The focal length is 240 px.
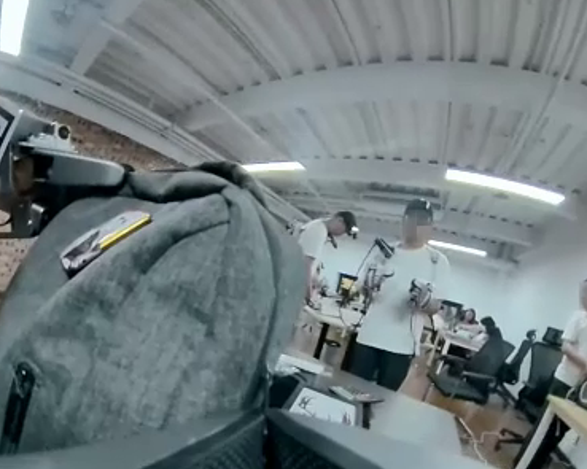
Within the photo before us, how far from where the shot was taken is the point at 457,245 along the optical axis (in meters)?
4.64

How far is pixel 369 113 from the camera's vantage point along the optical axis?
105.91 inches

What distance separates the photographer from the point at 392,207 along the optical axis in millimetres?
4337

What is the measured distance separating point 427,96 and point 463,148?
130.0 centimetres

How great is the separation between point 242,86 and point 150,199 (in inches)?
119.84

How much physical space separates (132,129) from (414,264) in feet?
12.38

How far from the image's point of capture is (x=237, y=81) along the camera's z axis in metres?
2.58

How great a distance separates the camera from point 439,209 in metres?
3.92

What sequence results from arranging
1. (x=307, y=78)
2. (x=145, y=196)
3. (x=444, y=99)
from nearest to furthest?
(x=145, y=196) → (x=444, y=99) → (x=307, y=78)

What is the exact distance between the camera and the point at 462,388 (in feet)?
5.65

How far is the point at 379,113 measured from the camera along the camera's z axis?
8.631 feet

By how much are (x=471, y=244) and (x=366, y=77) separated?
4.24m

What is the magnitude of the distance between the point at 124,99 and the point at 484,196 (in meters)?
5.23

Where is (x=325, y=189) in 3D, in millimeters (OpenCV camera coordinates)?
(634, -893, 4876)

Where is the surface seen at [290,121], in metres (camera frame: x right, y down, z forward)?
(-0.023, -1.527, 3.213)

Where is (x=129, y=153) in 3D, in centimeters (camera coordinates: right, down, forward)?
(-234.9, -129.8, 309.1)

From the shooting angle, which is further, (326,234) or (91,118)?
(91,118)

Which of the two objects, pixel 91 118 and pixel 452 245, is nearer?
pixel 91 118

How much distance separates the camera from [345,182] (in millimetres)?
4584

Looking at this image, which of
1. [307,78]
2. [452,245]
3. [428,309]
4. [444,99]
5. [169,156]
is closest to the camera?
[428,309]

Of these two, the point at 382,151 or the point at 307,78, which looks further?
the point at 382,151

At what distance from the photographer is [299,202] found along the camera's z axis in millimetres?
5393

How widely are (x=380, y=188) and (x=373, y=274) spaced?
11.332 ft
